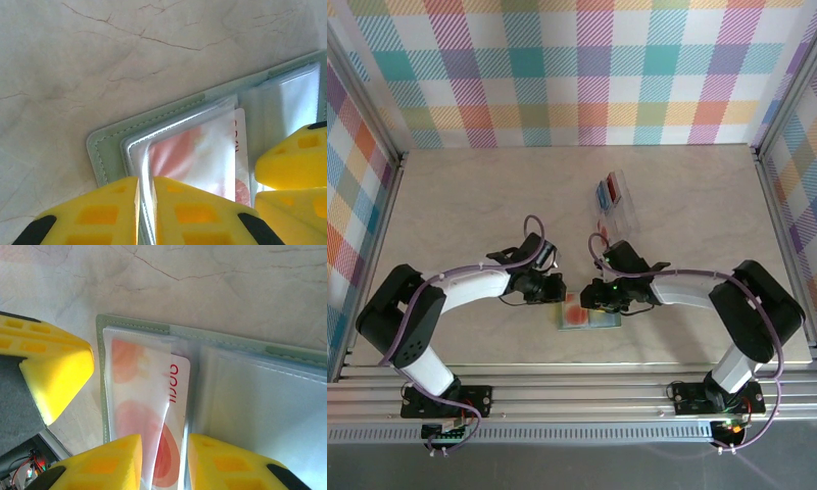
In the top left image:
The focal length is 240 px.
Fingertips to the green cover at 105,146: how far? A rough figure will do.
24 mm
